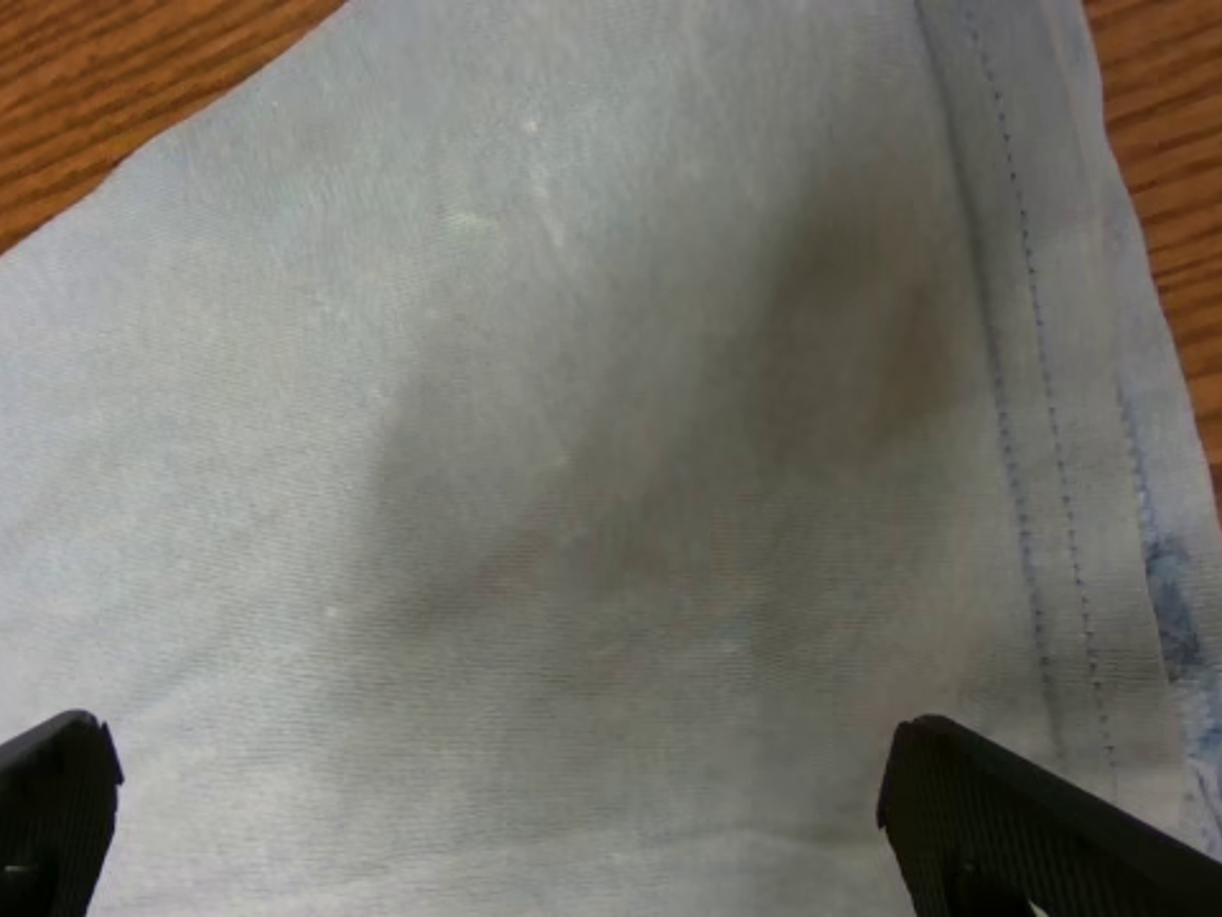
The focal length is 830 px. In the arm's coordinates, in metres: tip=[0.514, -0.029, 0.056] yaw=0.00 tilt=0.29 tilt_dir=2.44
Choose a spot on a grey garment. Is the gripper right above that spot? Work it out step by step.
Grey garment: pixel (548, 441)
Spot straight below the gripper: (572, 572)
Error right in the picture: about -0.005 m
Error up in the picture: about 0.024 m
Picture right, in the arm's axes = (cos(yaw), sin(yaw)) = (cos(0.00), sin(0.00)) = (1.000, 0.000)
Picture up, in the arm's axes = (-sin(yaw), cos(yaw)) = (0.000, 1.000)
Move = error right * picture right + error up * picture up = -0.005 * (1.000, 0.000) + 0.024 * (0.000, 1.000) = (-0.005, 0.024) m
Target = tip + move = (0.514, -0.029) + (-0.005, 0.024) = (0.509, -0.005) m
Length of the move = sqrt((-0.005)^2 + 0.024^2) = 0.025 m
Lined up (within 0.02 m)? 0.025 >= 0.02, so no
